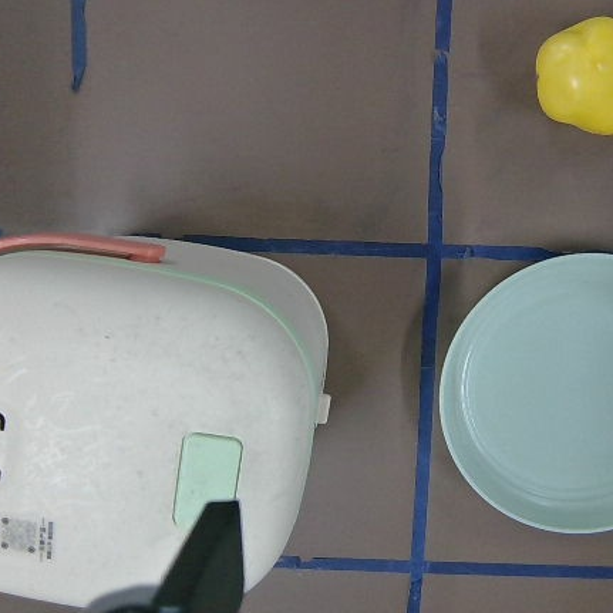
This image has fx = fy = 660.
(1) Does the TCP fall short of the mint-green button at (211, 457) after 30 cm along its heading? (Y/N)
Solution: N
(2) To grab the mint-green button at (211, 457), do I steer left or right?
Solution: My answer: left.
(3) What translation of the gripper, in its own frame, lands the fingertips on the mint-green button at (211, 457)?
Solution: Shift 9.1 cm to the left, 3.5 cm down and 12.7 cm forward.
